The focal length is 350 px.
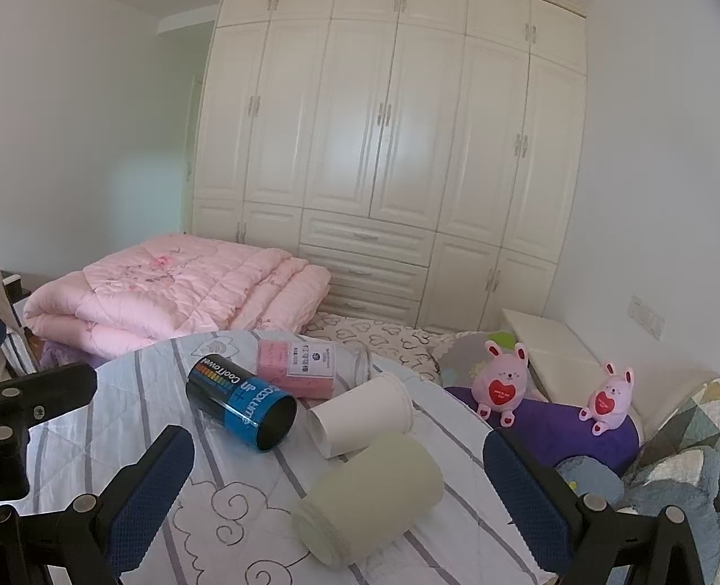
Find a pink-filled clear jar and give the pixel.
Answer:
[310,368]

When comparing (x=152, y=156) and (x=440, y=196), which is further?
(x=152, y=156)

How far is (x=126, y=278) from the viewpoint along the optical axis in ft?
3.320

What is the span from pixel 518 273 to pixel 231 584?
204.4 centimetres

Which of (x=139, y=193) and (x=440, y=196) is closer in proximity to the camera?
(x=440, y=196)

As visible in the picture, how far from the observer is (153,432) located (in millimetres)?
290

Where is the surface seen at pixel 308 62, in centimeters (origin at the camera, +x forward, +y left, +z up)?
(171.6, 27.3, 138.3)

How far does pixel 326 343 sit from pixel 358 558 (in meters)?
0.249

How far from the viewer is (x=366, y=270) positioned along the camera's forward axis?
2.042m

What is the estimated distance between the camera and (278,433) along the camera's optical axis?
325mm

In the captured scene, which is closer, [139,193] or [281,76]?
[281,76]

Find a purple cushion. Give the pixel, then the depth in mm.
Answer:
(568,433), 624 mm

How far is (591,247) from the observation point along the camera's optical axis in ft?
4.804

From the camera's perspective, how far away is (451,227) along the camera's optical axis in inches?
74.89

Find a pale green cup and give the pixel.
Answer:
(372, 500)

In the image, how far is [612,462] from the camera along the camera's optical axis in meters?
0.580

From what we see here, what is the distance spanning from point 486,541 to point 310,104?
208.5cm

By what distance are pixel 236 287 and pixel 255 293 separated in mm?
76

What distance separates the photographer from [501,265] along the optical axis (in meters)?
1.912

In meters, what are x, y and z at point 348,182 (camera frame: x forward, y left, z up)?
(1.918, 0.059, 0.629)

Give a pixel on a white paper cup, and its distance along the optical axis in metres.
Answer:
(363,413), 0.317 metres
